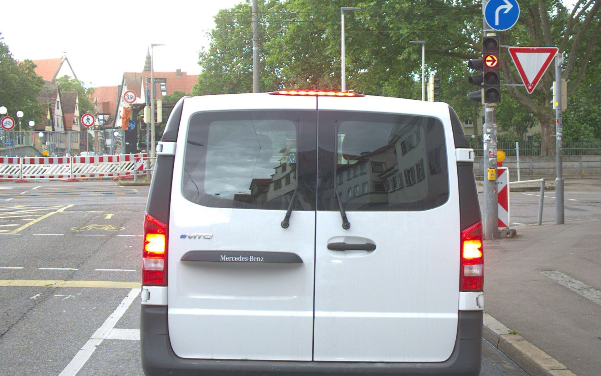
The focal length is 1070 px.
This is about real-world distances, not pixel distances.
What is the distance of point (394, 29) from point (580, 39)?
1078cm

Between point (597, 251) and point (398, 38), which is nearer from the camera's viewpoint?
point (597, 251)

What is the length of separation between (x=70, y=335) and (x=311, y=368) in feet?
13.4

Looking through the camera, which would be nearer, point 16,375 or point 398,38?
point 16,375

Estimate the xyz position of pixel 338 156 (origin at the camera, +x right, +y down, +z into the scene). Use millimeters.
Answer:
(203, -141, 5463)

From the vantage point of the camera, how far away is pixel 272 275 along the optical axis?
5.47 metres

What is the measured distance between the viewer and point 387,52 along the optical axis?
49500 mm

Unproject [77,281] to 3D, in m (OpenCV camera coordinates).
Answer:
(-2.55, 1.11, 12.37)

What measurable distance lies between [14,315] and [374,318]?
547cm

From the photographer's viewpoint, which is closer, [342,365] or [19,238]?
[342,365]

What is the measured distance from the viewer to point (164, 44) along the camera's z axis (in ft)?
132

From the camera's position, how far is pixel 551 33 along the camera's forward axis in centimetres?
4799

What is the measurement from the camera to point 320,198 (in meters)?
5.40

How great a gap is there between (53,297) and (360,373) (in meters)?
6.47

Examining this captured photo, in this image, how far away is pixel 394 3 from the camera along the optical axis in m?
41.7

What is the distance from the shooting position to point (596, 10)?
4876 centimetres

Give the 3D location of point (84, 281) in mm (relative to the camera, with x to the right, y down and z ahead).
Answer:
(-2468, 1111, 12383)

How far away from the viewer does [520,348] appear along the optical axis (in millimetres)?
8285

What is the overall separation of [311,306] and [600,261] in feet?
32.7

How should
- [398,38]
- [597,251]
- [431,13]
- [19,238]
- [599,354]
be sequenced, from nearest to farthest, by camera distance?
[599,354] < [597,251] < [19,238] < [431,13] < [398,38]

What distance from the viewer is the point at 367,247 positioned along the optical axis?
5426mm

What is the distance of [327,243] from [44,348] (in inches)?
153

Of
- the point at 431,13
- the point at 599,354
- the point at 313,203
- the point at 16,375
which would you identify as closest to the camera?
the point at 313,203
